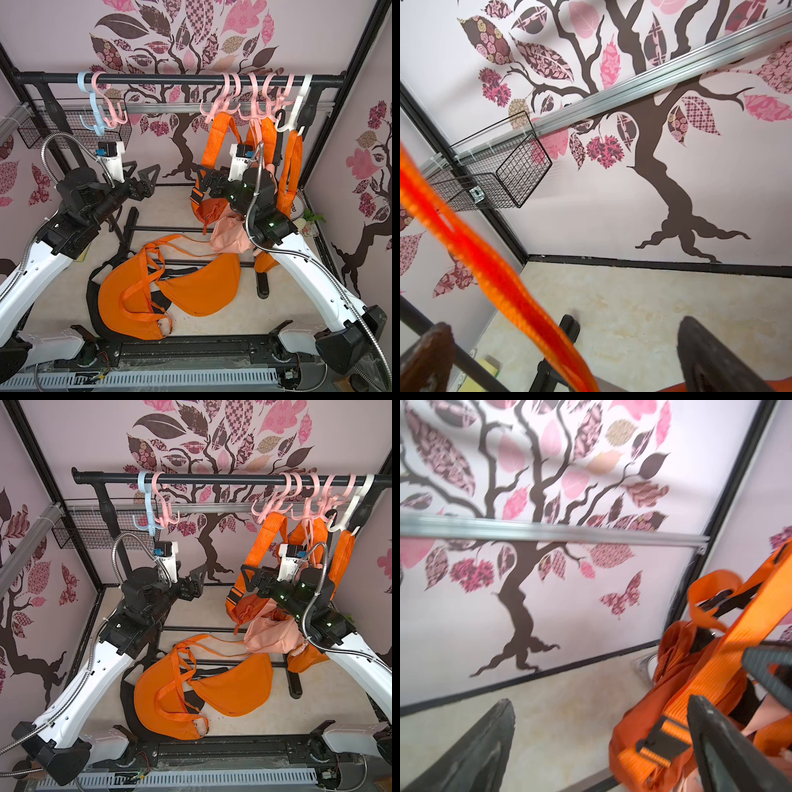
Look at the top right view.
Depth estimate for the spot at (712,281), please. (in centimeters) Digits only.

58.4

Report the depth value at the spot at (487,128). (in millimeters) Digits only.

600

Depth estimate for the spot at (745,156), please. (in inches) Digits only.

19.4

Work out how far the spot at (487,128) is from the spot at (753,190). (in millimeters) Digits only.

596

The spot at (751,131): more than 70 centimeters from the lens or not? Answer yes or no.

No

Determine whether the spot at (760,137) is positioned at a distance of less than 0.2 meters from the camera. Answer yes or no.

No

